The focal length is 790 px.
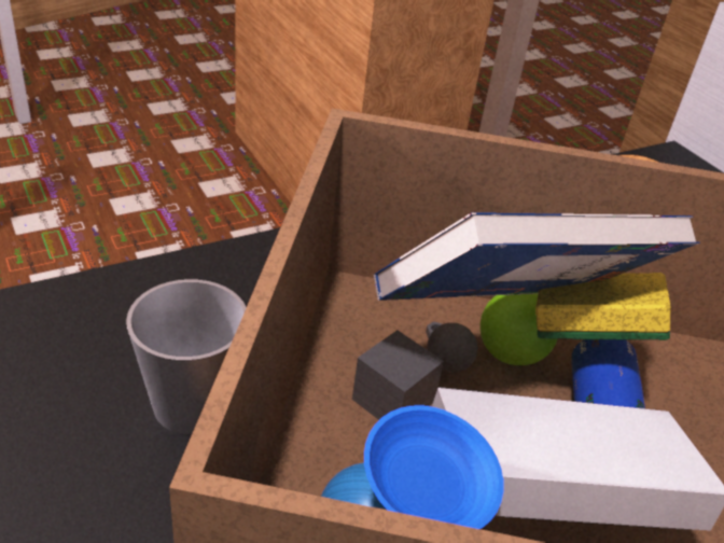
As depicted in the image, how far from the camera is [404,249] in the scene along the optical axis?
743mm

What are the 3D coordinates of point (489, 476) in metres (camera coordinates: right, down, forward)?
(0.072, 0.115, 0.443)

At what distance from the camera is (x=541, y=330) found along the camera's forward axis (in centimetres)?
60.7

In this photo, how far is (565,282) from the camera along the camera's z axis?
2.019 ft

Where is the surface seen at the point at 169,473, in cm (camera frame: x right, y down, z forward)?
(-14.0, 14.7, 57.3)

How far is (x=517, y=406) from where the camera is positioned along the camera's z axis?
1.716ft

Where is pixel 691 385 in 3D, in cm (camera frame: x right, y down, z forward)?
(28.9, 10.0, 69.8)

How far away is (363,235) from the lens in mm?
740

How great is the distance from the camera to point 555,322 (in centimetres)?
60.1

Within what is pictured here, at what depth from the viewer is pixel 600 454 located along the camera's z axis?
496 millimetres

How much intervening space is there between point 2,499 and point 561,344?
47.7cm

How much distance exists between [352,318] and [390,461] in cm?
28.5

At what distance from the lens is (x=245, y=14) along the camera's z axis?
2123 millimetres

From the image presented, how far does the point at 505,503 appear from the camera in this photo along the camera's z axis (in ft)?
1.53

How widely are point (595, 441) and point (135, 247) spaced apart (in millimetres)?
1598

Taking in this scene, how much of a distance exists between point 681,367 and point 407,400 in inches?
10.87

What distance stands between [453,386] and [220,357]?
216 millimetres
